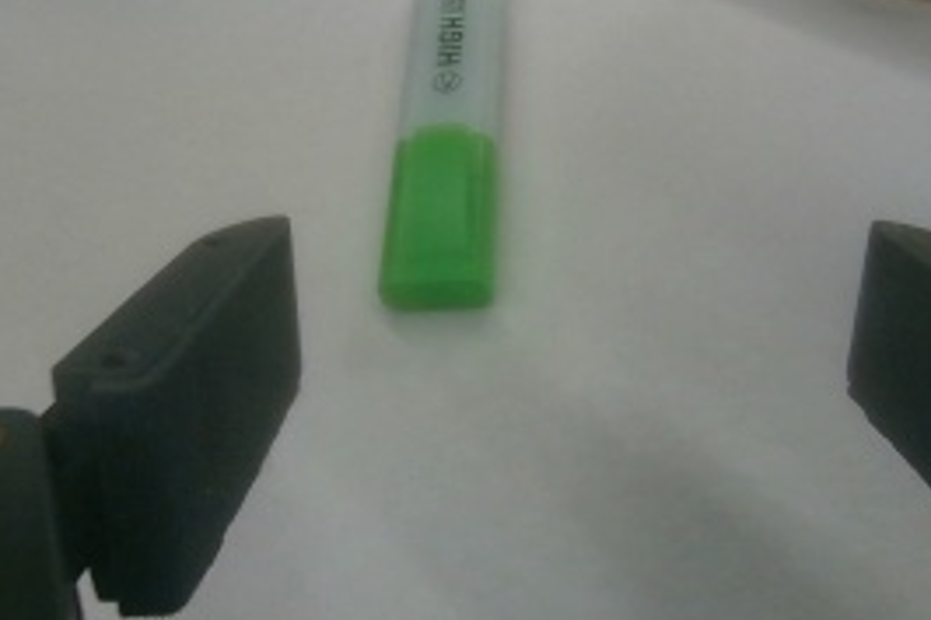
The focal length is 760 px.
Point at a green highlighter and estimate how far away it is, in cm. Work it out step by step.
Location: (442, 190)
Opposite edges: (401, 125), (495, 130)
Apparent size = sqrt((495 - 401)^2 + (130 - 125)^2) = 94 px
True size: about 2.3 cm
Distance from the camera = focal length * true size / apparent size = 760 * 2.3 / 94 = 18.6 cm
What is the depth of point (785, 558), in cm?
12.9
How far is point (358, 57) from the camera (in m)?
0.222
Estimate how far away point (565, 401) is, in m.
0.151
